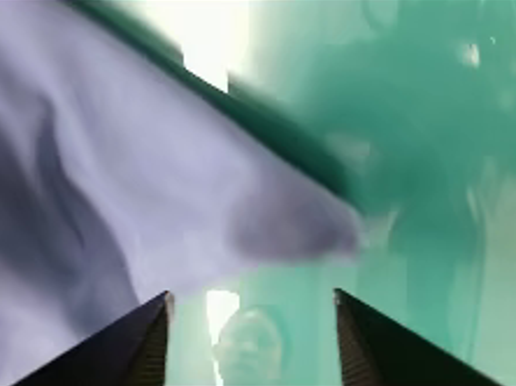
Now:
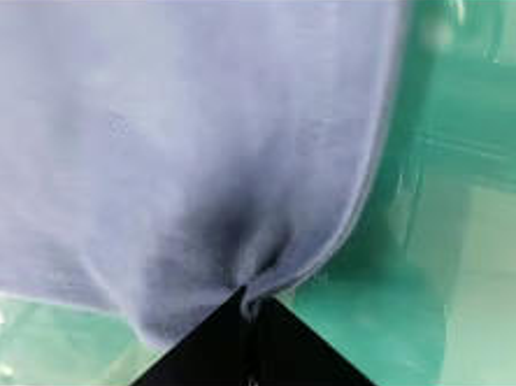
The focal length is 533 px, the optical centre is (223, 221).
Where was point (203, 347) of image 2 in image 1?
on the gripper
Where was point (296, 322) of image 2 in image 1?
on the gripper
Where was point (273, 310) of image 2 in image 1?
on the gripper
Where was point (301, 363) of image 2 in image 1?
on the gripper
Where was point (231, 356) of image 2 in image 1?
on the gripper
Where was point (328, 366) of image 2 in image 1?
on the gripper
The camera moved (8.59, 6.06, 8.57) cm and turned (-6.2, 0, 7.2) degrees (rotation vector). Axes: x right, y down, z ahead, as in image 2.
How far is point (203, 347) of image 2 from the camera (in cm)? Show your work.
Match in image 1: it moves with the camera, so can't triangulate
Estimated depth: about 12.2 cm
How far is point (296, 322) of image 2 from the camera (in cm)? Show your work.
Match in image 1: it moves with the camera, so can't triangulate
Estimated depth: about 13.7 cm
